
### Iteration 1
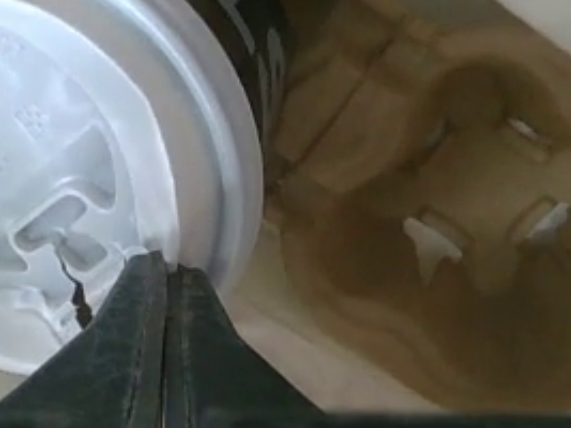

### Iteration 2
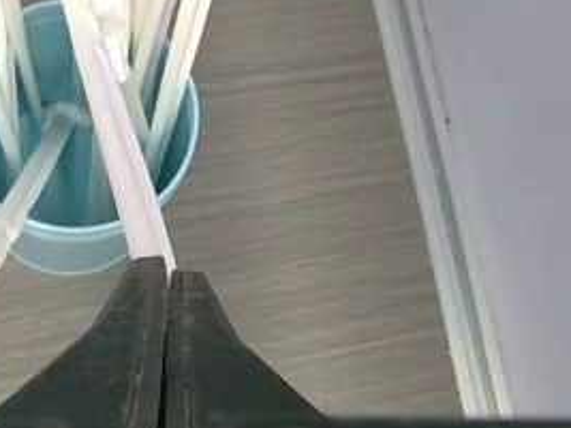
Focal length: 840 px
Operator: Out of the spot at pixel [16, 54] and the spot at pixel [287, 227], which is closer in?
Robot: spot at pixel [16, 54]
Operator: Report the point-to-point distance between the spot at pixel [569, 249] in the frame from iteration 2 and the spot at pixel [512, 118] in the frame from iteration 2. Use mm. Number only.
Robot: 88
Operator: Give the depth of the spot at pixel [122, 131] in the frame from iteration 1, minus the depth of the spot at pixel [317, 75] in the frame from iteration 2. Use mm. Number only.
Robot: -425
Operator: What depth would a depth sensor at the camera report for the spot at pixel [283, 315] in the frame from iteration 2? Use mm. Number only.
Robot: 514
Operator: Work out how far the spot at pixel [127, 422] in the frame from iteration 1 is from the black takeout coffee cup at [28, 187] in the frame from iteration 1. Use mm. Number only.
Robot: 68
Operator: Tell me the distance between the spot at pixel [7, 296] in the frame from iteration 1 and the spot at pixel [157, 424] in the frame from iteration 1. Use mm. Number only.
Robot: 77
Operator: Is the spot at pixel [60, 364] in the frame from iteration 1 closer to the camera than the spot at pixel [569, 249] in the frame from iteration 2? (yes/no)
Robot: yes
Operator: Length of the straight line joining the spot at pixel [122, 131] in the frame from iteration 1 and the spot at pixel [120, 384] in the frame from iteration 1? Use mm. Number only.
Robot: 46
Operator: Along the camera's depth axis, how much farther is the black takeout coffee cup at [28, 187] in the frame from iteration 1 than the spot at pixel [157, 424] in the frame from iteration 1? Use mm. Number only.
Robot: 55
